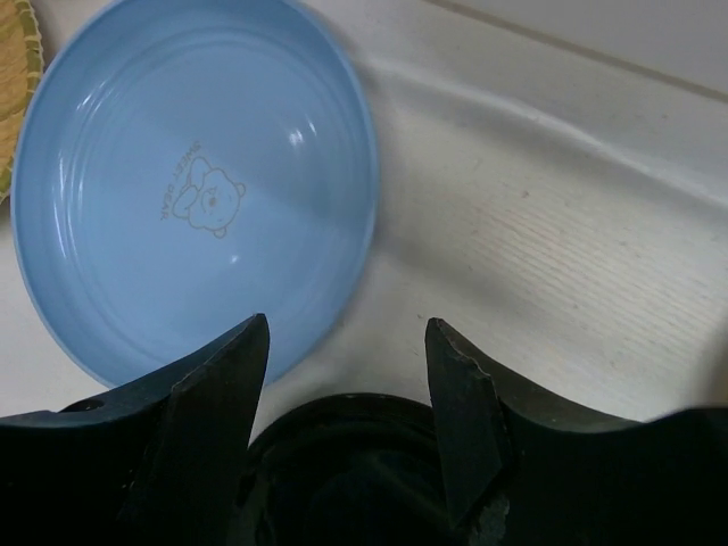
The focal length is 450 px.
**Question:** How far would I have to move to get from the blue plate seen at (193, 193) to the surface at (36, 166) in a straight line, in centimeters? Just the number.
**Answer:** 9.6

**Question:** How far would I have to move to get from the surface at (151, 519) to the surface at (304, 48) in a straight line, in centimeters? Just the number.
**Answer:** 20.7

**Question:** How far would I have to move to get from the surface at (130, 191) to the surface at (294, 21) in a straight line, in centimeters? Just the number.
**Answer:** 12.5

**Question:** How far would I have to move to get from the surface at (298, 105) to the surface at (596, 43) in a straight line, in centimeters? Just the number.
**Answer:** 13.0

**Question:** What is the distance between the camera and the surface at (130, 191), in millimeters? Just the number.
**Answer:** 242

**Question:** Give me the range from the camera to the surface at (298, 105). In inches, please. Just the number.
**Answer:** 8.4

